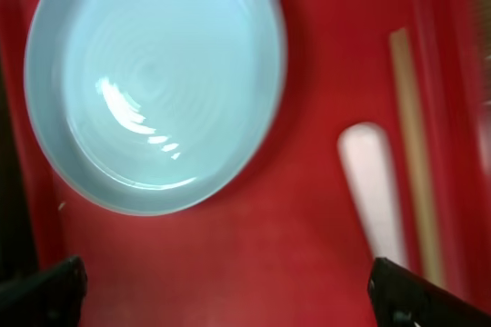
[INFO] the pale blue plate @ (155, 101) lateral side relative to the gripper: left
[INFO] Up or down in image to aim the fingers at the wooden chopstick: up
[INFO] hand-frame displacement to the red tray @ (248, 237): right: 1.4 cm; down: 5.5 cm; forward: 8.5 cm
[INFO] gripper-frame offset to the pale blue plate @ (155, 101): left: 5.1 cm; up: 2.4 cm; forward: 13.3 cm
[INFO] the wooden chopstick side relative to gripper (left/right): right
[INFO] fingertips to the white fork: 11.4 cm
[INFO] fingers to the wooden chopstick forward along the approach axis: 8.1 cm
